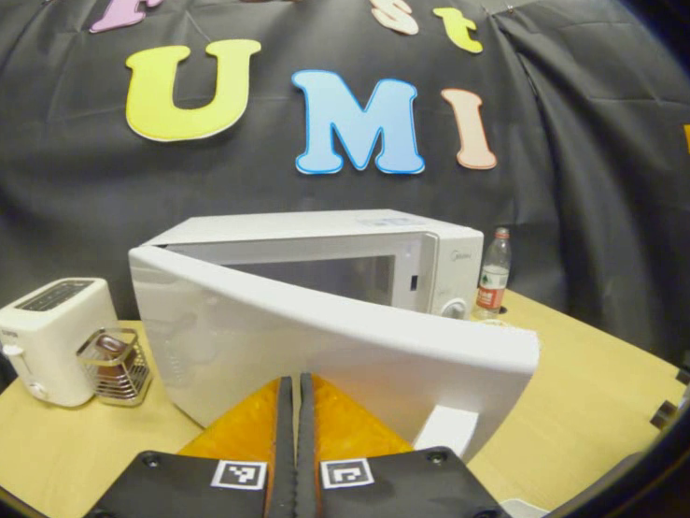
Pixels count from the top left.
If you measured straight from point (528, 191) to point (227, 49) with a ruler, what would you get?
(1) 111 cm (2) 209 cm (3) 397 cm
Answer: 1
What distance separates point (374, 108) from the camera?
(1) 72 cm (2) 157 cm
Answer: 1
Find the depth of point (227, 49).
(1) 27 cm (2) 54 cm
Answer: 2
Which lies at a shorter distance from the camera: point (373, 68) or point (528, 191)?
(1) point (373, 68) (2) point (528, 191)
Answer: 1
